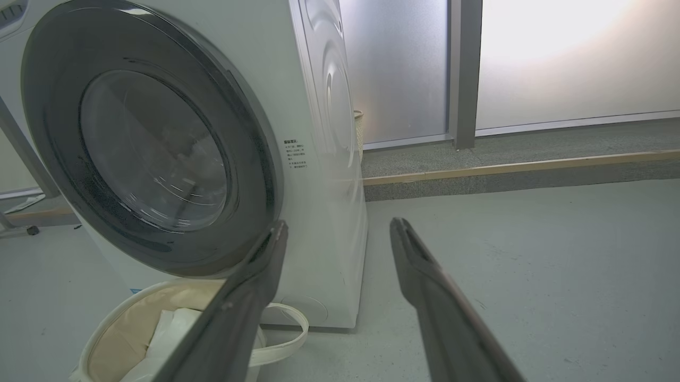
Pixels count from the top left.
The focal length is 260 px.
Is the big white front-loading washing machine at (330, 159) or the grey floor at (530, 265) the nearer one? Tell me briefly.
It looks like the big white front-loading washing machine is nearer.

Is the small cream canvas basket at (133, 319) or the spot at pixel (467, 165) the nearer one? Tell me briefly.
It looks like the small cream canvas basket at (133, 319) is nearer.

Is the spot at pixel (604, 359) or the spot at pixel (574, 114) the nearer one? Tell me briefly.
It looks like the spot at pixel (604, 359) is nearer.

